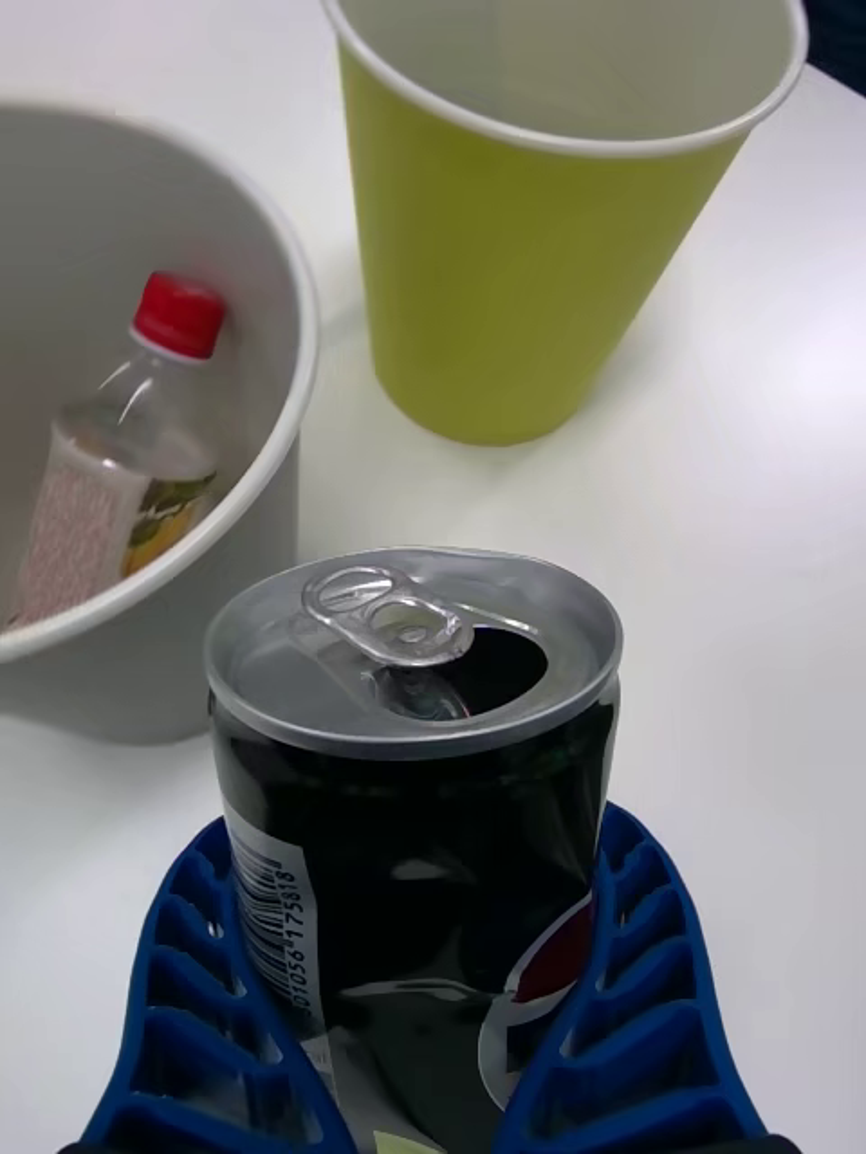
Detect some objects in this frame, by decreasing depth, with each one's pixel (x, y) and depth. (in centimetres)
1. plastic bottle: [132, 467], 27.9 cm
2. yellow-green bin: [527, 174], 26.5 cm

